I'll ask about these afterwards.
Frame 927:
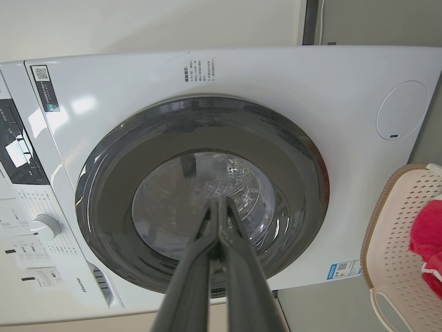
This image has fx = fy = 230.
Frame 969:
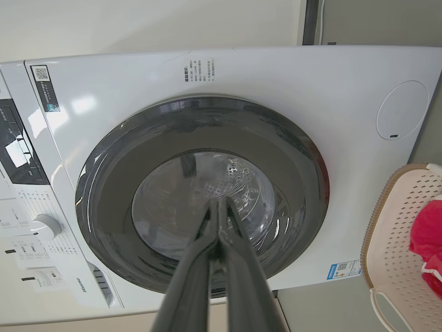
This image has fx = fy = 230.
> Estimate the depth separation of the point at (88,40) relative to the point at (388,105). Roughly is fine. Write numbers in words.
Three hundred three millimetres.
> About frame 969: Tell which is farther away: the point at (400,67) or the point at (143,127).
The point at (400,67).
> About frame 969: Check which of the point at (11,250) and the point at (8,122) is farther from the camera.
The point at (11,250).
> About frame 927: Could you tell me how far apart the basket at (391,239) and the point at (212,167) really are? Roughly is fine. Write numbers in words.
Four hundred seventeen millimetres.
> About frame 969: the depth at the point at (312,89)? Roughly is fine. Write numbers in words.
Four hundred twenty-seven millimetres.
